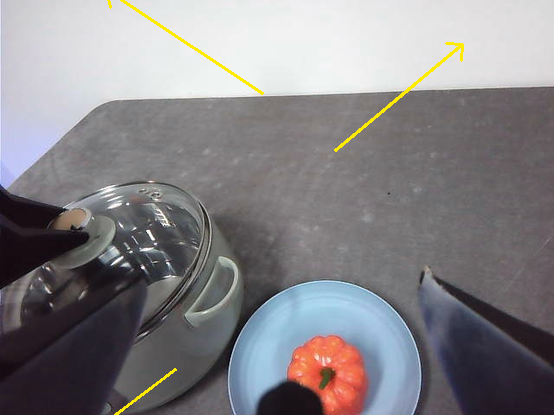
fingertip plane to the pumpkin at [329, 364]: 177 millimetres.
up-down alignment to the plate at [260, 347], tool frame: Down 244 millimetres.
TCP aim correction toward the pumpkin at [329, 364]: Right 44 millimetres, down 203 millimetres.
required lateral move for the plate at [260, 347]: Left.
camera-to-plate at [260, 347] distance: 452 millimetres.
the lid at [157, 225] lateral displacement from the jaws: Left 165 millimetres.
